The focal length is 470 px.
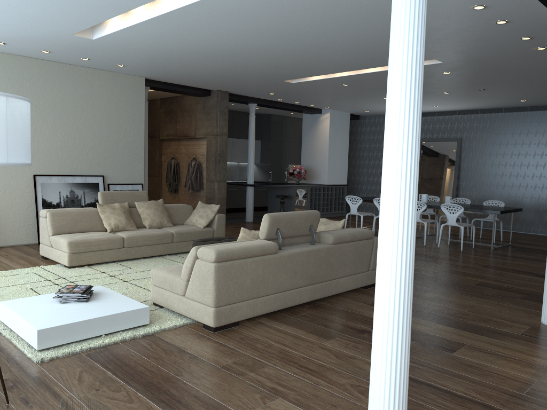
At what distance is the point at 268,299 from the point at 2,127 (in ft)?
8.76

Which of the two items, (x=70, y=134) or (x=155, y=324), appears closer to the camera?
(x=155, y=324)

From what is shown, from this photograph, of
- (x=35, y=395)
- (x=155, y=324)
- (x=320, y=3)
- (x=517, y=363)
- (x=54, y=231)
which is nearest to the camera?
(x=35, y=395)

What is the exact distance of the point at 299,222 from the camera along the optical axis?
15.9ft

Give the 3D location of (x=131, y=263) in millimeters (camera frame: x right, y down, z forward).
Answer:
(-1925, 791, 6404)

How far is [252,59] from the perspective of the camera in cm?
716

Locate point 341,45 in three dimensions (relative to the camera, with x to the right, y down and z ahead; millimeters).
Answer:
(889, -2082, 6185)

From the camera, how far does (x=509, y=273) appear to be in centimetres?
670

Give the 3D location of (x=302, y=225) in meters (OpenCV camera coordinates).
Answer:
(0.29, 0.21, 4.87)

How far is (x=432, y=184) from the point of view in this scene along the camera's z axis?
1273 cm

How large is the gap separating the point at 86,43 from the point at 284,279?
14.6 feet

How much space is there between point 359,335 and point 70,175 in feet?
19.9

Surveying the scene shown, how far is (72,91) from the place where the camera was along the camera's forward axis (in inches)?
316

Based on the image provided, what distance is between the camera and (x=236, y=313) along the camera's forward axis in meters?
4.07

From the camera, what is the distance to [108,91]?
845 cm

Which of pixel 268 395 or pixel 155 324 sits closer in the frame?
pixel 268 395

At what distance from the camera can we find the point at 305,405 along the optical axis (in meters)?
2.79

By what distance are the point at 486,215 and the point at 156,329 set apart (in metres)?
10.2

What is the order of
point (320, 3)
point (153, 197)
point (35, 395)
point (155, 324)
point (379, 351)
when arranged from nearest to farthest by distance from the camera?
point (379, 351) → point (35, 395) → point (155, 324) → point (320, 3) → point (153, 197)

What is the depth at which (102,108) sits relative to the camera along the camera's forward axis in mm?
8409

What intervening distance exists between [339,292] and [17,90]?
233 inches

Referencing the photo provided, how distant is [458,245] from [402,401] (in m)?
7.34
